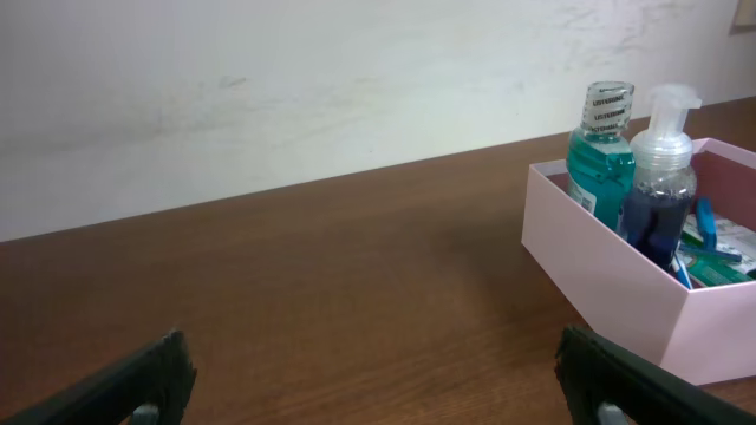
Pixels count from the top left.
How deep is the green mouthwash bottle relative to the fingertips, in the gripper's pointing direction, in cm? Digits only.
20.9

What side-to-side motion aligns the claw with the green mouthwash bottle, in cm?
right: 16.8

